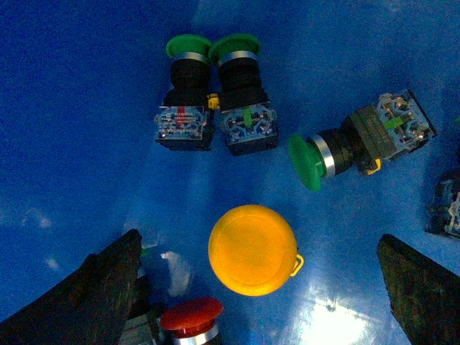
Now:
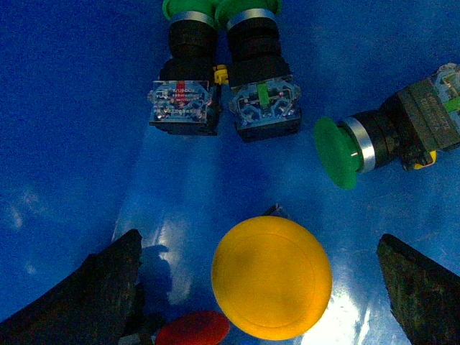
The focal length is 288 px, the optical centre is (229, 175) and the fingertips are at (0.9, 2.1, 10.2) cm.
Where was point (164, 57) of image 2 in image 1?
[167, 86]
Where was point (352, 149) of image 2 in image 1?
[317, 159]
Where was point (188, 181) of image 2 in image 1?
[186, 189]
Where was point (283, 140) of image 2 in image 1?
[264, 154]
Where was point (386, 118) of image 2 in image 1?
[341, 135]
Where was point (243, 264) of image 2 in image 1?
[231, 239]
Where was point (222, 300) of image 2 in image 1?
[216, 267]
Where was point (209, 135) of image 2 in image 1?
[204, 150]
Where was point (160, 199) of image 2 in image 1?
[162, 205]
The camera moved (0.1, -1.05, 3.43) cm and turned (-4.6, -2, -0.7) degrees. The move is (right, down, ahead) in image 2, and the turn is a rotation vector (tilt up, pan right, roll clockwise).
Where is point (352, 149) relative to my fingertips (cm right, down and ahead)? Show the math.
Match in image 1: (317, 159)
Lens distortion: small
Without the rotation = (317, 159) rotated by (4.6, 2, 0.7) degrees = (329, 136)
Disparity in x = 329 − 352 = -23 px
Pixels from centre = 329 − 229 = 100 px
Depth = (focal length × move right − pixels from centre × move ahead) / disparity = (288 × 0.1 − 100 × 3.43) / (-23) = (28.8 − 343) / (-23) = -314.2 / (-23) = 13.7 cm
Right of the camera = (x − centre x) × depth / focal length = (352 − 229) × 13.7 / 288 = 5.9 cm
Down from the camera = (y − centre y) × depth / focal length = (149 − 175) × 13.7 / 288 = -1.2 cm
Offset = (right, down, depth) − fingertips = (5.9, -1.2, 13.7) − (0.9, 2.1, 10.2) = (5.0, -3.3, 3.5) cm
Between the fingers? no
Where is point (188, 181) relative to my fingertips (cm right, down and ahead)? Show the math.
Match in image 1: (186, 189)
Lens distortion: small
Without the rotation = (186, 189) rotated by (4.6, 2, 0.7) degrees = (196, 165)
Disparity in y = 165 − 181 = -16 px
Pixels from centre = 165 − 175 = -10 px
Depth = (focal length × move down − pixels from centre × move ahead) / disparity = (288 × (-1.05) − (-10) × 3.43) / (-16) = (-302.4 − (-34.3)) / (-16) = -268.1 / (-16) = 16.8 cm
Right of the camera = (x − centre x) × depth / focal length = (188 − 229) × 16.8 / 288 = -2.4 cm
Down from the camera = (y − centre y) × depth / focal length = (181 − 175) × 16.8 / 288 = 0.4 cm
Offset = (right, down, depth) − fingertips = (-2.4, 0.4, 16.8) − (0.9, 2.1, 10.2) = (-3.3, -1.7, 6.6) cm
Between the fingers? no
